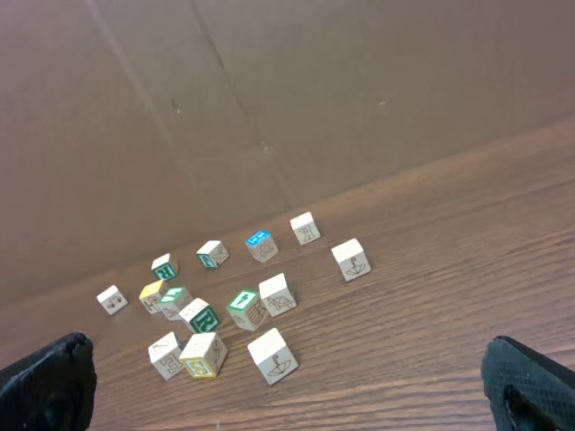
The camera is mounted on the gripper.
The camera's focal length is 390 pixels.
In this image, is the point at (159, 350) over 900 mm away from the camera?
no
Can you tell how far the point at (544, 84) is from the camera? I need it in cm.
Around 50 cm.
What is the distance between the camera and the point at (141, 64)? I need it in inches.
It's 23 in away.
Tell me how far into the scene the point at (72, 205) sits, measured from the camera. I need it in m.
It's 0.73 m away.
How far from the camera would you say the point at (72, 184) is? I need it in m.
About 0.71 m from the camera.
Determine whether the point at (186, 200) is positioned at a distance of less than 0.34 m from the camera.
no
